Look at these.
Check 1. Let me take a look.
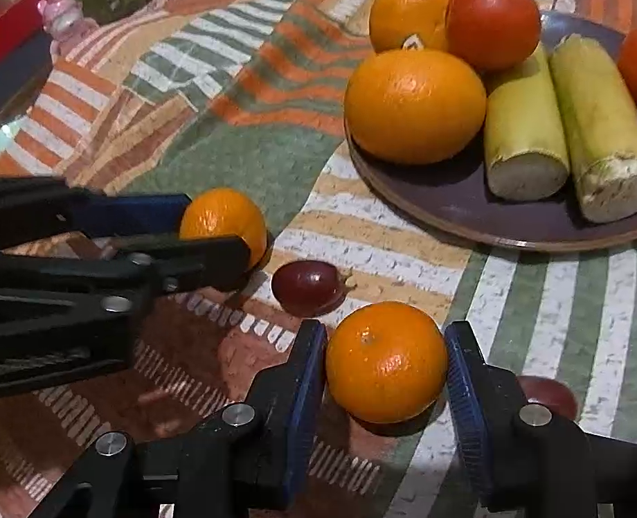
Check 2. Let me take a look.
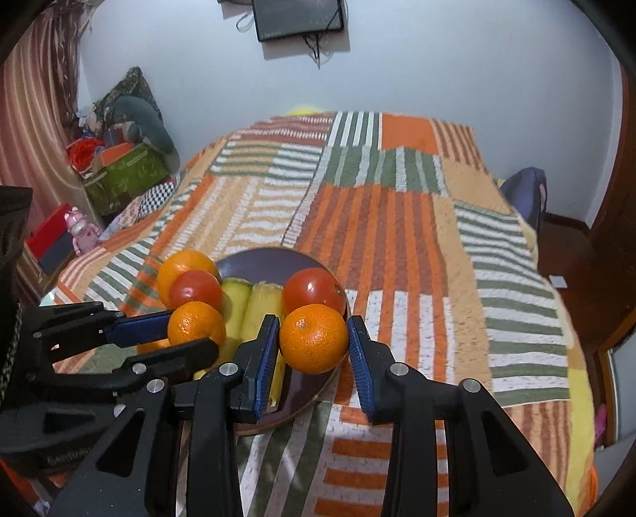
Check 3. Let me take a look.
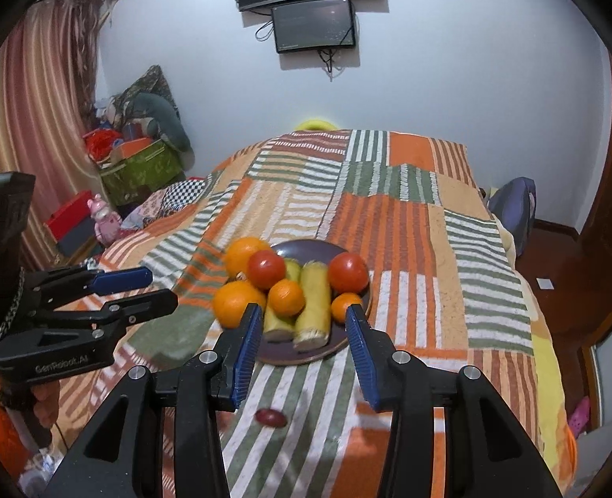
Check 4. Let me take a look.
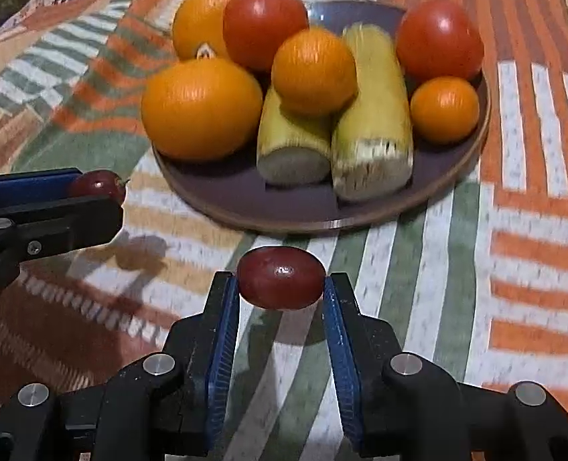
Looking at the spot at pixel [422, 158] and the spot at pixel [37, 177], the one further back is the spot at pixel [422, 158].
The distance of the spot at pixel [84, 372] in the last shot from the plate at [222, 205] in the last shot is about 9.9 cm.
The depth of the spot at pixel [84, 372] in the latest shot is 15.6 cm.
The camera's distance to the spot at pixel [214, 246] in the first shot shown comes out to 15.2 cm.
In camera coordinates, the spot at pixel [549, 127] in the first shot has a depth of 14.7 cm.
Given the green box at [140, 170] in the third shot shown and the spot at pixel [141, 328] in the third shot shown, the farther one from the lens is the green box at [140, 170] in the third shot shown.
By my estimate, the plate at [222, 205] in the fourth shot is 19.1 cm from the camera.
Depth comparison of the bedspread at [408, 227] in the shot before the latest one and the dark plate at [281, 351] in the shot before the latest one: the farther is the bedspread.
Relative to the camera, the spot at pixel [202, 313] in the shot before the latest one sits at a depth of 30.2 cm.
